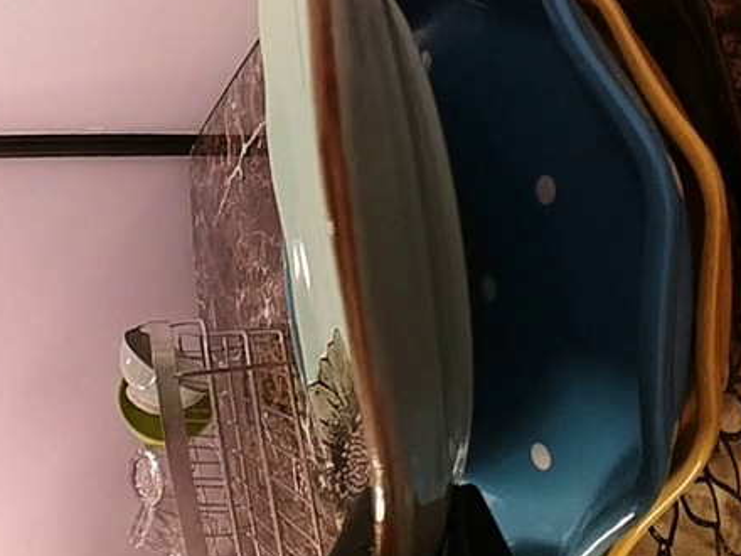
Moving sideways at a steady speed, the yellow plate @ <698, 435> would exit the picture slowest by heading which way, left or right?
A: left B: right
A
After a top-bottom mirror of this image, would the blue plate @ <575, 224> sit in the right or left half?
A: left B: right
B
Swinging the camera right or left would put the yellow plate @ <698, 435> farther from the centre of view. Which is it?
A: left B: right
A
